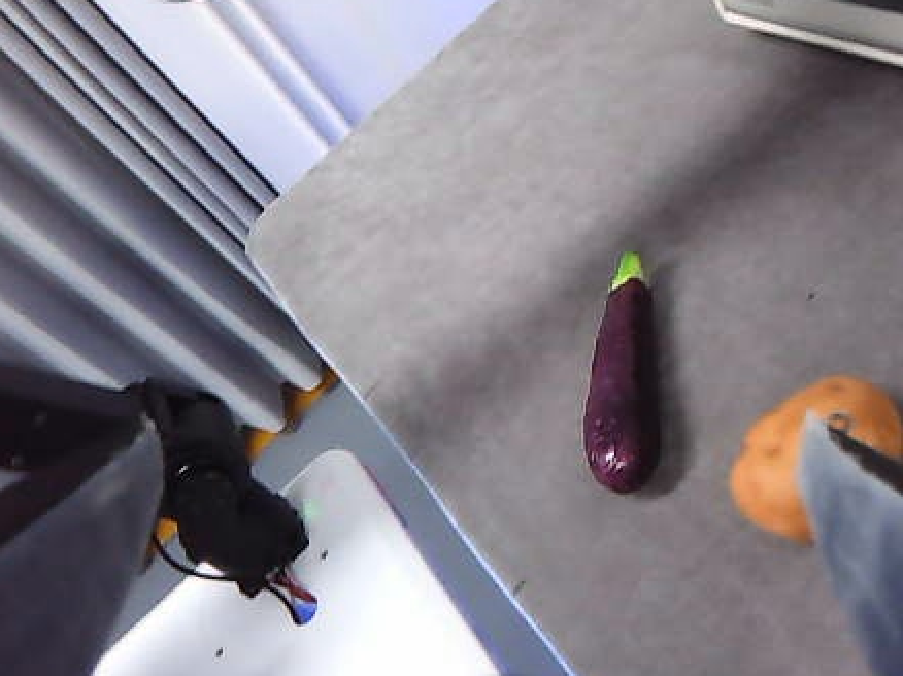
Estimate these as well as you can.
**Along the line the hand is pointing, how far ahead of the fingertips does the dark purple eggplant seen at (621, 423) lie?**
It's 13.7 inches.

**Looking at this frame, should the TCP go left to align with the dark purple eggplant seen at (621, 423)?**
Nope

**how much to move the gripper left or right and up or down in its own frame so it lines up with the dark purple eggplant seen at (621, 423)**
Move 3.0 inches right and 8.1 inches down.

